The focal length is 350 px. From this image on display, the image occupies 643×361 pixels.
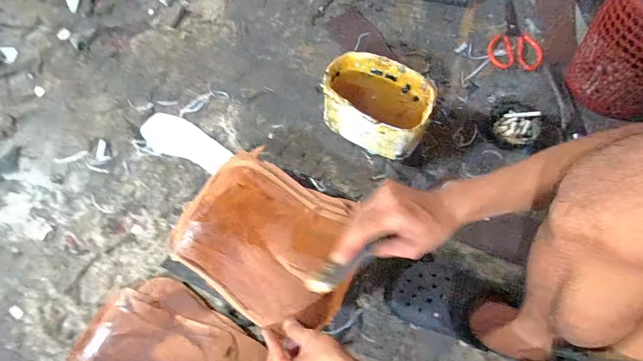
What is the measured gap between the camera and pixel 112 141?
0.730 meters

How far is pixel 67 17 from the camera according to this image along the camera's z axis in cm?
85.4

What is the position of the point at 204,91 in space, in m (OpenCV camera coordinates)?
(-0.261, -0.200, 0.779)

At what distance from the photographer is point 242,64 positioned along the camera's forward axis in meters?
0.799

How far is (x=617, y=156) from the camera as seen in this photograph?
0.679ft

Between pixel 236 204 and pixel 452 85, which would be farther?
pixel 452 85

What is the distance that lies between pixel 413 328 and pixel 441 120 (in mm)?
408

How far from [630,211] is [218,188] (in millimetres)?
493

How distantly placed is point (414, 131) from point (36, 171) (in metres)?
0.746

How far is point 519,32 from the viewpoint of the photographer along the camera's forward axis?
788 mm

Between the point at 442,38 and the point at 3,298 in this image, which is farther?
the point at 442,38

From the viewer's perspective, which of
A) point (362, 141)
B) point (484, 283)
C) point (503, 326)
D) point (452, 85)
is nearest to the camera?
point (503, 326)

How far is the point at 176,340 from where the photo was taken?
57.6 centimetres

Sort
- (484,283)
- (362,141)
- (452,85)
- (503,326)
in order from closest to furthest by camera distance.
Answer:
(503,326)
(484,283)
(362,141)
(452,85)

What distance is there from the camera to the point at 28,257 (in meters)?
0.641

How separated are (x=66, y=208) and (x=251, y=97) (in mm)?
426

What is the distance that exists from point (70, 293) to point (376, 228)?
0.586m

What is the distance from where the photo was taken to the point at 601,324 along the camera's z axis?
0.263 m

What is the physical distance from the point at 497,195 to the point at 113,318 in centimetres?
62.4

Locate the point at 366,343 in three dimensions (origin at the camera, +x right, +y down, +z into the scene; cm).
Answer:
(7.5, 27.2, 58.1)

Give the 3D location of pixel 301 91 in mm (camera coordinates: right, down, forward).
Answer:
(-44, -196, 764)

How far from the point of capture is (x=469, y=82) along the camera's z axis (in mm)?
754

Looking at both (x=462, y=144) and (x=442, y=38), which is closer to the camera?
(x=462, y=144)
